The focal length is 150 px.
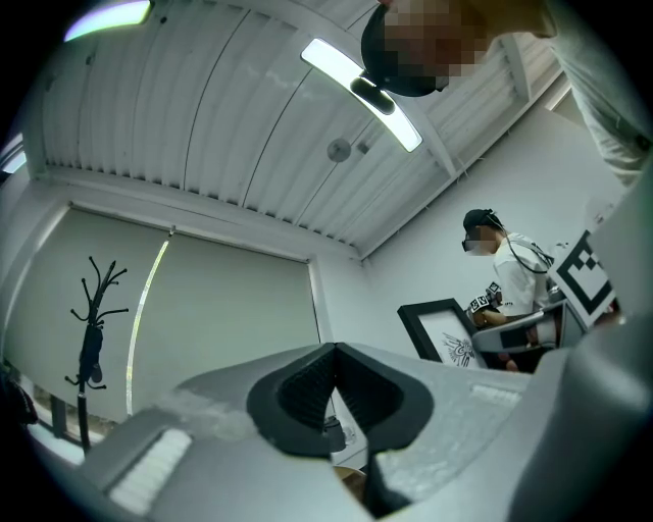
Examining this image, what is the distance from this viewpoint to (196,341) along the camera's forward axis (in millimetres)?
924

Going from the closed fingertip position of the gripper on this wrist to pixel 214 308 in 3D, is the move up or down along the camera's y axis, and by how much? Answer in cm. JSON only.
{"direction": "down", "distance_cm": 33.8}

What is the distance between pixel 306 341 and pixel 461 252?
1.996 metres

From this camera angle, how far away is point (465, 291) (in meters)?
1.330

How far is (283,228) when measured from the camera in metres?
1.827

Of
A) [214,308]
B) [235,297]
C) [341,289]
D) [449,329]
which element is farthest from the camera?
[341,289]

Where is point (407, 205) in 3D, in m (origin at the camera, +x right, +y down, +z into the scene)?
(1.096, -0.822, 1.919)

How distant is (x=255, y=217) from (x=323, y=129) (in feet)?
3.891

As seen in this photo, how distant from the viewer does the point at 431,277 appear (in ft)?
5.535

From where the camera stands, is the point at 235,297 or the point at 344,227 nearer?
the point at 235,297

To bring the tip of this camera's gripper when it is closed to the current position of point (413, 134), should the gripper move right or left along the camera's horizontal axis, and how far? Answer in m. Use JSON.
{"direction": "right", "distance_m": 0.663}

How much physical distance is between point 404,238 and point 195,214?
2682mm

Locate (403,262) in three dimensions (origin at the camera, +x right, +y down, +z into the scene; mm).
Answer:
(1058, -27, 2043)

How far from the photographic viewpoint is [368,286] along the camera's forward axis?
7.694 ft

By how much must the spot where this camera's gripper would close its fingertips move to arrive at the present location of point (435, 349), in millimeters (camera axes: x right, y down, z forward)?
(112, 43, 30)

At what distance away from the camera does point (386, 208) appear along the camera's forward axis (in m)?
1.989

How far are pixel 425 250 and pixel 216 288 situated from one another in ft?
7.945

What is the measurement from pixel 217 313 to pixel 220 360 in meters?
0.402

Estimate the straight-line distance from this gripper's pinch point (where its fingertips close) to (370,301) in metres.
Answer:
2.199

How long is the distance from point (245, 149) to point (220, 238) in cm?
96.3

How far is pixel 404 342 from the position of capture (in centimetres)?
173.4

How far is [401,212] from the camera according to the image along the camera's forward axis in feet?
6.538

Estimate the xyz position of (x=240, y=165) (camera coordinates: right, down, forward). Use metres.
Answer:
(-0.862, -0.967, 1.227)

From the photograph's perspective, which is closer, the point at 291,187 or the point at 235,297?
the point at 235,297

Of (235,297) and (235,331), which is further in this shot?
(235,297)

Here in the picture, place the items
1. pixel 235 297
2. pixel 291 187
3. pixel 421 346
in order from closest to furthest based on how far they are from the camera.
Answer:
1. pixel 421 346
2. pixel 235 297
3. pixel 291 187

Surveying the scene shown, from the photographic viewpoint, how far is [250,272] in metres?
1.565
